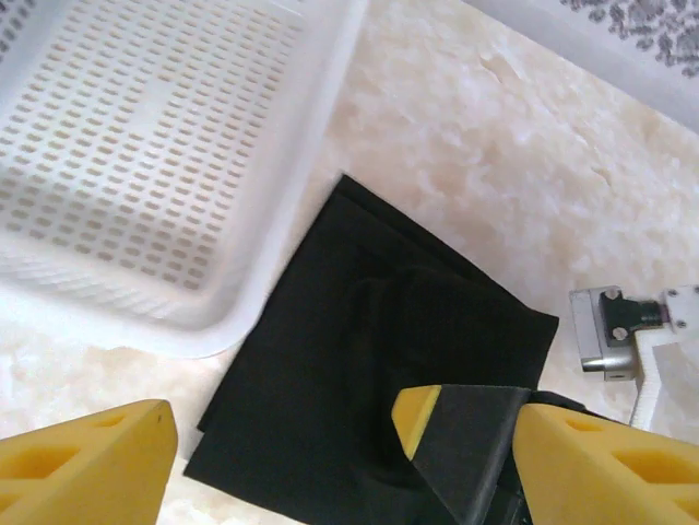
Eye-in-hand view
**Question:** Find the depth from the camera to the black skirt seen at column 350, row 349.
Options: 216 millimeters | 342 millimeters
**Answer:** 342 millimeters

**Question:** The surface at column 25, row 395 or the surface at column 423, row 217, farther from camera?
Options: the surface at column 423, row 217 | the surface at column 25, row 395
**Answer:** the surface at column 423, row 217

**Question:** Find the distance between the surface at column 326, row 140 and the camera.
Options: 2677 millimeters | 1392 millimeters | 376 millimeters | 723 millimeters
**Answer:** 376 millimeters

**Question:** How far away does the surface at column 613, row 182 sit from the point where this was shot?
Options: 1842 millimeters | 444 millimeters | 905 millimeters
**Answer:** 444 millimeters

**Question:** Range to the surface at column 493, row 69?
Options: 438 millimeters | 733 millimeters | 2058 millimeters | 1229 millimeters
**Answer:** 438 millimeters

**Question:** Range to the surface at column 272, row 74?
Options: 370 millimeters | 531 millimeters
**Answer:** 370 millimeters

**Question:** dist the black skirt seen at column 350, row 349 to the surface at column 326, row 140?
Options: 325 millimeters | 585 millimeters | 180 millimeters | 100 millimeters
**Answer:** 180 millimeters

